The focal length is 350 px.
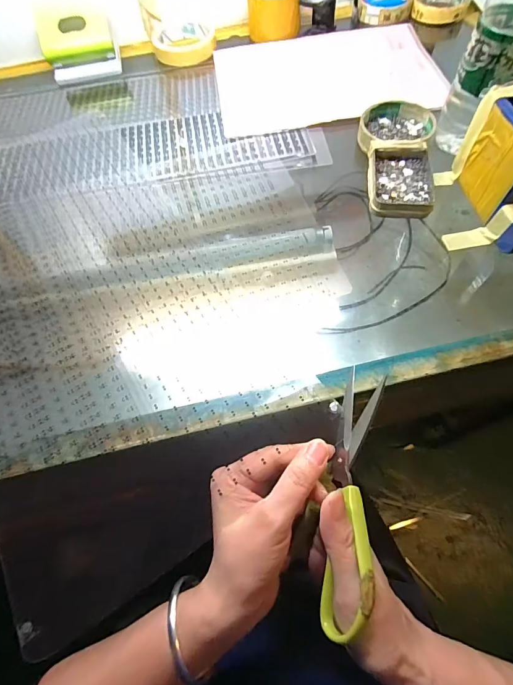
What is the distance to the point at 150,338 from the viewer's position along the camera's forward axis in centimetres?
30.7

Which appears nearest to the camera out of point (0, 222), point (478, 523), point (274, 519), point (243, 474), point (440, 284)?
point (274, 519)

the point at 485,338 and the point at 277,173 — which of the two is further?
the point at 277,173

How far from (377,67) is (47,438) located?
0.603 metres

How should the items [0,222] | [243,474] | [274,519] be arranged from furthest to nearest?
1. [0,222]
2. [243,474]
3. [274,519]

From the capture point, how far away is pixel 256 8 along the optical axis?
1.670 ft

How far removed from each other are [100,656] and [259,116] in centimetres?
56.1

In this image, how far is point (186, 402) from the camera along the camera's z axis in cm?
27.6

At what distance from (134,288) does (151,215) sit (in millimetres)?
97

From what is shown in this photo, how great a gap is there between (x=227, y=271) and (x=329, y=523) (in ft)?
0.749

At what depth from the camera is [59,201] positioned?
0.394 m

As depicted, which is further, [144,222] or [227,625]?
[144,222]

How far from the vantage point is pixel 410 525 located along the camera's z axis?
3.043 feet

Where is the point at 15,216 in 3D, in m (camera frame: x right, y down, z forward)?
(-0.267, -0.140, 0.384)

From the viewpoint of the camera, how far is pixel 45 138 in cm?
45.1

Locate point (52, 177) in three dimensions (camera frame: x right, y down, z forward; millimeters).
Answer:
(-244, -198, 414)

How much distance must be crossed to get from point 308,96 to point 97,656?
24.41 inches

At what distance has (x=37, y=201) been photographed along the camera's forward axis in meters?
0.398

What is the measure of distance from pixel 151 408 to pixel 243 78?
48.8cm

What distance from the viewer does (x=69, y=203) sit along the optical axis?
391 mm

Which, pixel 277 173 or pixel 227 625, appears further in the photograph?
pixel 277 173

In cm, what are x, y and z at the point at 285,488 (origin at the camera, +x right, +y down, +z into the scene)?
(1.9, 9.3, 22.3)

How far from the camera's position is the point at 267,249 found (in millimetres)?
345
